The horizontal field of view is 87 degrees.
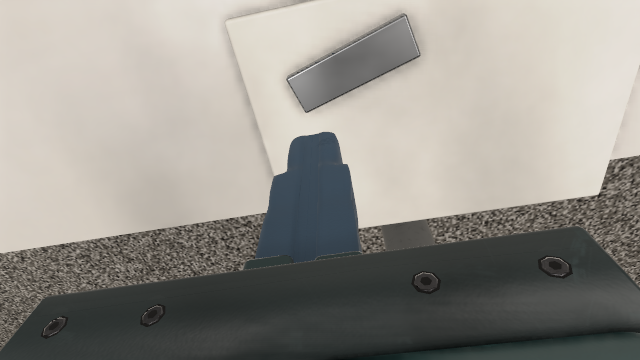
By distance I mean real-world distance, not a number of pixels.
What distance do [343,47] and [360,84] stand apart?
28mm

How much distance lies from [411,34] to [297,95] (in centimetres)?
8.6

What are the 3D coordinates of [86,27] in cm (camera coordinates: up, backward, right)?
(10.6, -23.6, -16.2)

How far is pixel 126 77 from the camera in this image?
25.5 centimetres

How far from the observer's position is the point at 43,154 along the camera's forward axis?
29.2cm

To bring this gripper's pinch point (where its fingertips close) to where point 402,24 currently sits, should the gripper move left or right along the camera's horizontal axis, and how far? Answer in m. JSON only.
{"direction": "right", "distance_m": 0.054}

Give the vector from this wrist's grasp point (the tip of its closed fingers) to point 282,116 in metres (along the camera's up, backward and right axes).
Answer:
(0.037, -0.110, -0.028)

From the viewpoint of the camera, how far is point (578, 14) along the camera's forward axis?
221 millimetres

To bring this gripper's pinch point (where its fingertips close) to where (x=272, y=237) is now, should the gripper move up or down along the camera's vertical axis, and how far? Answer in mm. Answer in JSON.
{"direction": "down", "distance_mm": 28}

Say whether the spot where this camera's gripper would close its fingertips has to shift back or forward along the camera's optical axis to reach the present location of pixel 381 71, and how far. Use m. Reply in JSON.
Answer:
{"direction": "forward", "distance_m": 0.083}

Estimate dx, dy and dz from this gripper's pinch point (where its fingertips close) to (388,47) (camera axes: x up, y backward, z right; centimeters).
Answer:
(7.6, -7.4, 4.7)

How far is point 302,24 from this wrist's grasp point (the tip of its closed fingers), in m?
0.118

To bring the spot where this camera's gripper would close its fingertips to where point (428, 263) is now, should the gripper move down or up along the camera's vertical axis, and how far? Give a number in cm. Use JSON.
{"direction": "down", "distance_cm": 2.7}

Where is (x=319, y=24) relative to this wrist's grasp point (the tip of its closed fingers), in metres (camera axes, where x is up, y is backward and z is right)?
(0.091, -0.074, 0.001)

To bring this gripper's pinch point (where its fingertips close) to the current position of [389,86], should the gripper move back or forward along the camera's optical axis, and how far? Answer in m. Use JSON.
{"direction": "forward", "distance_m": 0.097}

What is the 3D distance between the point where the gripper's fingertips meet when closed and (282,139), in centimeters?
12.6

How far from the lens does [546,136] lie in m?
0.270

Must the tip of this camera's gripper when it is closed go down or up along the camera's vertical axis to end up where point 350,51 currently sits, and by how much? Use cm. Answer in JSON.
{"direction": "up", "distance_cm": 7.4}

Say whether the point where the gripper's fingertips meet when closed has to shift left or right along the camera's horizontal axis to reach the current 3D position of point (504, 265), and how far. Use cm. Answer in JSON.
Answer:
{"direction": "right", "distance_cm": 3.3}

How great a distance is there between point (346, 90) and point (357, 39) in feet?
0.113
